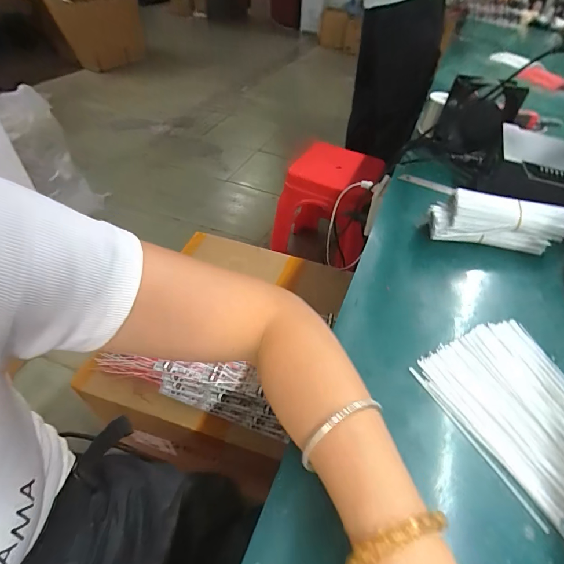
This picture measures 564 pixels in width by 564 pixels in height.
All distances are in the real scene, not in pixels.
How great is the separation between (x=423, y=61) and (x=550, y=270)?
871 mm

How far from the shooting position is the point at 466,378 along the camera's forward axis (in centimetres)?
30.4

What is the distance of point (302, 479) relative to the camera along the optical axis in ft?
0.79

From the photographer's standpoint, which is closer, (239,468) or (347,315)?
(347,315)

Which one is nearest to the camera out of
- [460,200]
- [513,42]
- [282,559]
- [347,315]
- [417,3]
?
[282,559]

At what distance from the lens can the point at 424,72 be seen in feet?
3.38

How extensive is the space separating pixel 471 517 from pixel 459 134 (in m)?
0.58

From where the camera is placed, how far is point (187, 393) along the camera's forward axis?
1.866 feet

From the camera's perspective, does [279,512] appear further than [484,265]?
No

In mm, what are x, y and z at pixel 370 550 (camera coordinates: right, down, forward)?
(44, 133, 171)

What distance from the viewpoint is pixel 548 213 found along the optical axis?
1.278 feet

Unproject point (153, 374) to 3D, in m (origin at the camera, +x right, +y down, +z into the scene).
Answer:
(-0.196, 0.143, 0.559)

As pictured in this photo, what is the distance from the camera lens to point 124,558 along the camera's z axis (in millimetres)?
319

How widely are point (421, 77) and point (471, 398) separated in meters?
1.09

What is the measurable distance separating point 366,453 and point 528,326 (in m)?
0.27

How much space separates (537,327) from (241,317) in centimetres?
32.2

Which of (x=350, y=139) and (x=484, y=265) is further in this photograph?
(x=350, y=139)

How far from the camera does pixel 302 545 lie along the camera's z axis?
0.735ft

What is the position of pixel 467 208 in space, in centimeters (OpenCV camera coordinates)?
(22.1, -8.8, 39.6)

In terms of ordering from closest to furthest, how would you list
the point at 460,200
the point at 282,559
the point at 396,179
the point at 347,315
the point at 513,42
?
the point at 282,559 < the point at 347,315 < the point at 460,200 < the point at 396,179 < the point at 513,42

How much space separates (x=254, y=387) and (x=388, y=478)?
0.35 m

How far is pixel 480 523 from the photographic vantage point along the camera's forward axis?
23.7 centimetres

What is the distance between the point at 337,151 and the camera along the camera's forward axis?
1072mm
